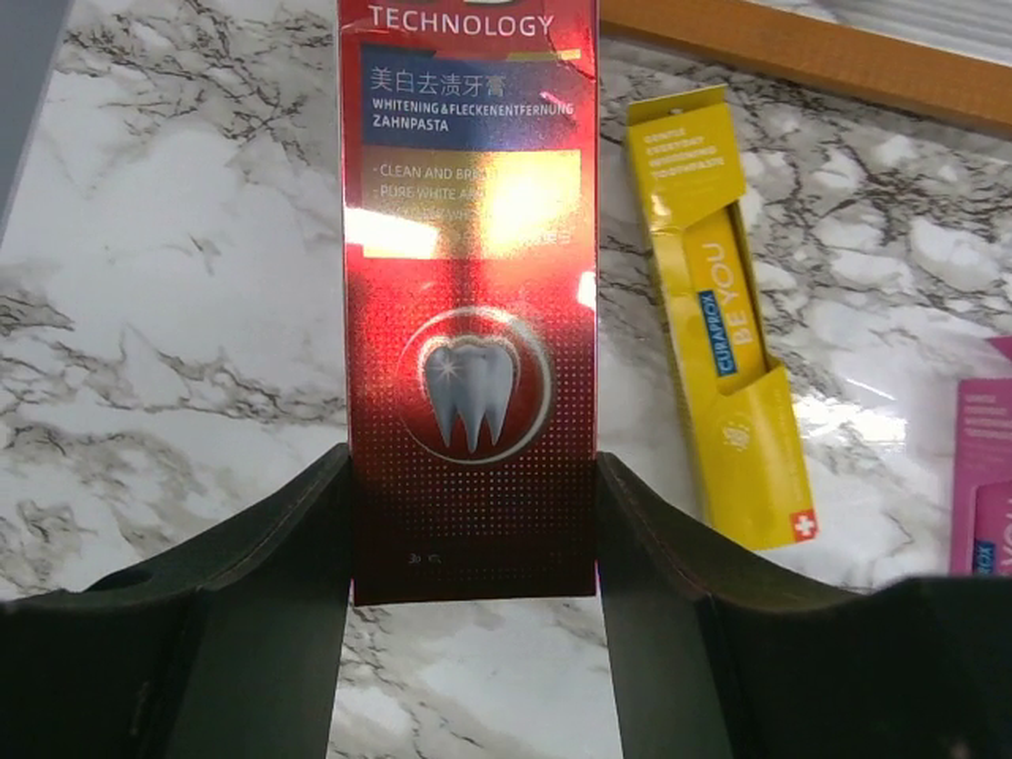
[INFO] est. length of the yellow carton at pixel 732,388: 16.6 centimeters
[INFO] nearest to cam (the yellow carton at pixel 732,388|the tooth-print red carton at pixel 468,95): The tooth-print red carton
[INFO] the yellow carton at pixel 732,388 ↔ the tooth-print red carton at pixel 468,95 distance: 14.4 centimeters
